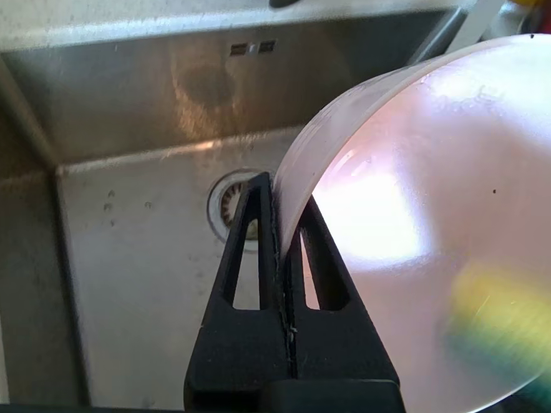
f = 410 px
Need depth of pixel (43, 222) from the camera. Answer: 40.8 centimeters
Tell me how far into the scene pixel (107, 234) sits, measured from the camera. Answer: 48.1 centimeters
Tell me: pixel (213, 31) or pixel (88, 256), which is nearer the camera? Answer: Pixel (213, 31)
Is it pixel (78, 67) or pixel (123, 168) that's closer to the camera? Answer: Pixel (78, 67)
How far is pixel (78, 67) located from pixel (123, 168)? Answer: 16.6 centimeters
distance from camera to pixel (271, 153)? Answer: 57.8 centimeters
